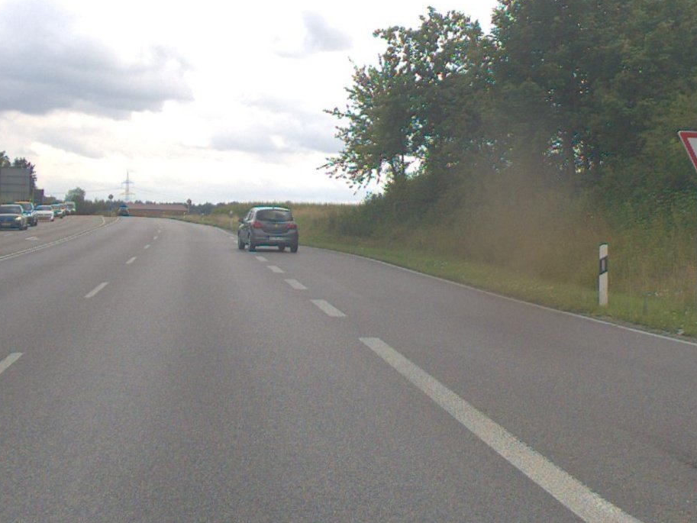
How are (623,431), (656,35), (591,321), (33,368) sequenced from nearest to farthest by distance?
(623,431)
(33,368)
(591,321)
(656,35)

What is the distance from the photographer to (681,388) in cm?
1099

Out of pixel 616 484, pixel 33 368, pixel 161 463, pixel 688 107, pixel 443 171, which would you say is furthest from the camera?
pixel 443 171

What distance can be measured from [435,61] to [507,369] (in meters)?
42.4

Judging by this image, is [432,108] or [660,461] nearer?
[660,461]

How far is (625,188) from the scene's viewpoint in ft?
114

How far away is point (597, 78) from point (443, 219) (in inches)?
424

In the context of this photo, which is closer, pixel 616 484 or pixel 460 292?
pixel 616 484

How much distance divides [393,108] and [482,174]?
6160mm

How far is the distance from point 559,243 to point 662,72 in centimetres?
661

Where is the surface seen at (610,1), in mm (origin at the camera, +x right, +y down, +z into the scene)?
(9561, -9055, 44381)

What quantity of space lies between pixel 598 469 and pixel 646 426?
5.13ft

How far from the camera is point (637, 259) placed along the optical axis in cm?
3044

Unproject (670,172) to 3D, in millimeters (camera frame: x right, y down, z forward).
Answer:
(9006, -2380, 34146)

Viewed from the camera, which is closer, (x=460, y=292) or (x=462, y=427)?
(x=462, y=427)

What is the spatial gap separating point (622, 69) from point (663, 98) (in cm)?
258

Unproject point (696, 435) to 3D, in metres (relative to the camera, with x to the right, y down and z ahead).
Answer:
(2.39, 1.13, 8.43)

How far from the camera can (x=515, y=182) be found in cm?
4443

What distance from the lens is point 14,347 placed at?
13.7 meters

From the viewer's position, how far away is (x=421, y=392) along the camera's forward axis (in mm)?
10463

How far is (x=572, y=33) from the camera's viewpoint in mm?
41143

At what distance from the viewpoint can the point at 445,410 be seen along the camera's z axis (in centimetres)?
951

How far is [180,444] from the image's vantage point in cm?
811
